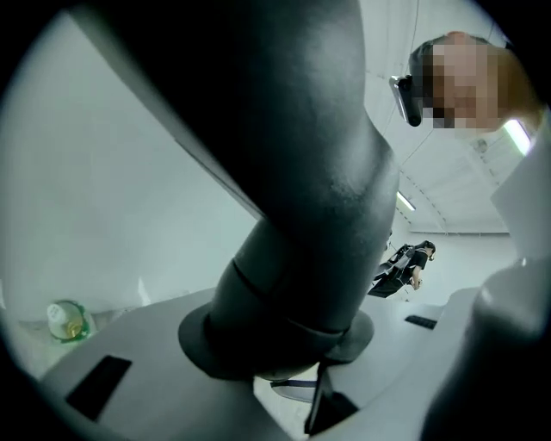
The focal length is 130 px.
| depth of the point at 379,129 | 84.8 in. |
